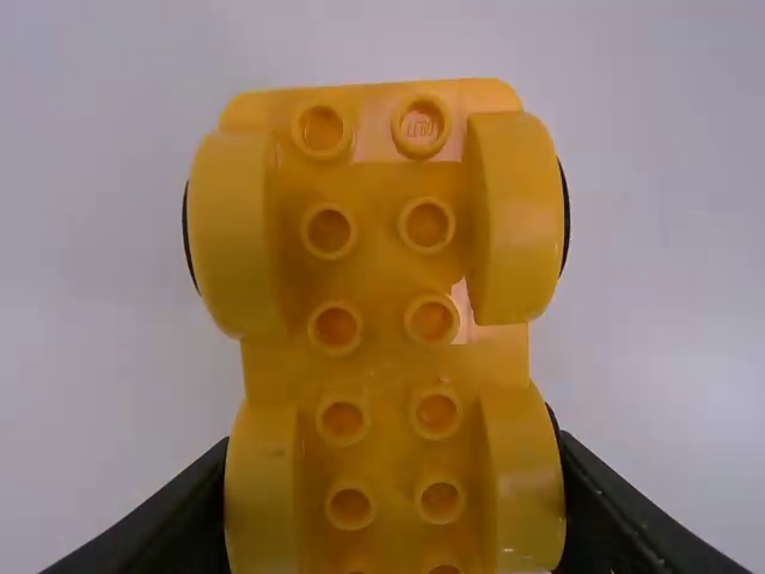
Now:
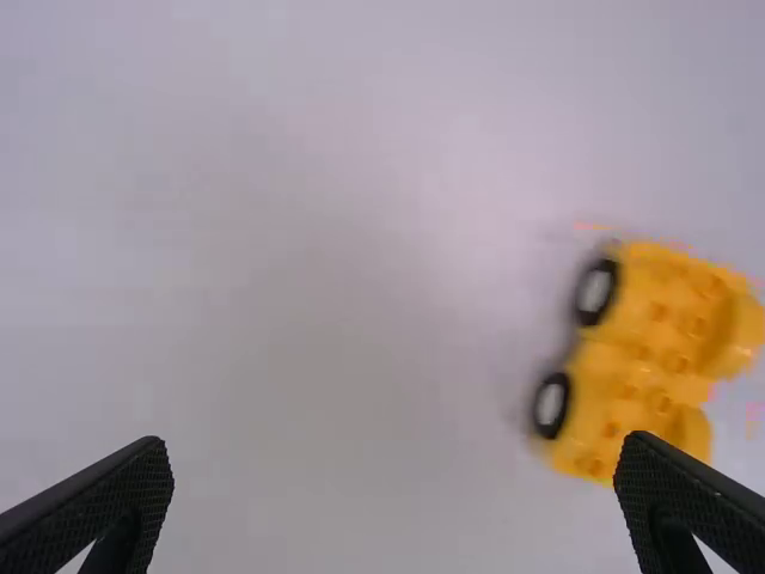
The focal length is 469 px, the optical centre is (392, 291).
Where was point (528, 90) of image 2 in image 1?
out of view
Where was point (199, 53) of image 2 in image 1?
out of view
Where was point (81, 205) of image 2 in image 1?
out of view
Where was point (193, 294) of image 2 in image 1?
out of view
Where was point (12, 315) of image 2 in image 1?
out of view
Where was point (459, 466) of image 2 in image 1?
hidden
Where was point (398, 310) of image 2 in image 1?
hidden
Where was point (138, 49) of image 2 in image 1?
out of view
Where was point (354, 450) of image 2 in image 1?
hidden
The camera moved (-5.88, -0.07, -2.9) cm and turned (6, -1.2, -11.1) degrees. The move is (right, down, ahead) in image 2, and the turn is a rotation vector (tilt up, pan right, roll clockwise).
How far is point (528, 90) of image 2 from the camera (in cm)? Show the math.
Match in image 1: out of view, so can't triangulate
Estimated depth ≈ 18.4 cm
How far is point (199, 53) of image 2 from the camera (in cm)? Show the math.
Match in image 1: out of view, so can't triangulate
Estimated depth ≈ 18.2 cm
